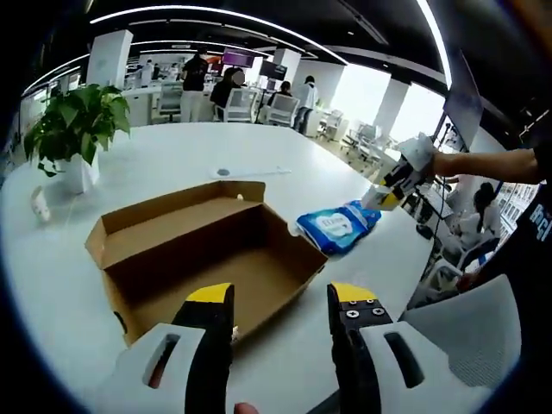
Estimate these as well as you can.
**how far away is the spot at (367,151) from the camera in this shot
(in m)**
Its depth is about 3.46 metres.

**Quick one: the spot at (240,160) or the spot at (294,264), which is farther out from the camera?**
The spot at (240,160) sits farther back.

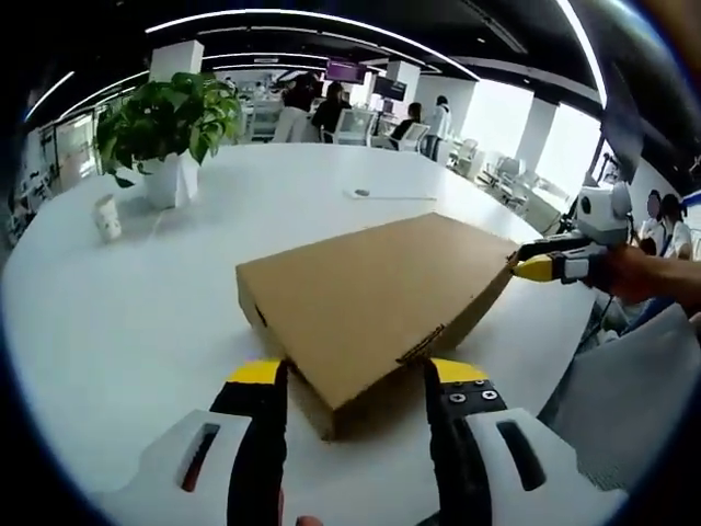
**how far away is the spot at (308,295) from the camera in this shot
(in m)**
Its depth is about 0.15 metres.

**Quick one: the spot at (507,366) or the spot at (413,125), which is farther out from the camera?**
The spot at (413,125) sits farther back.

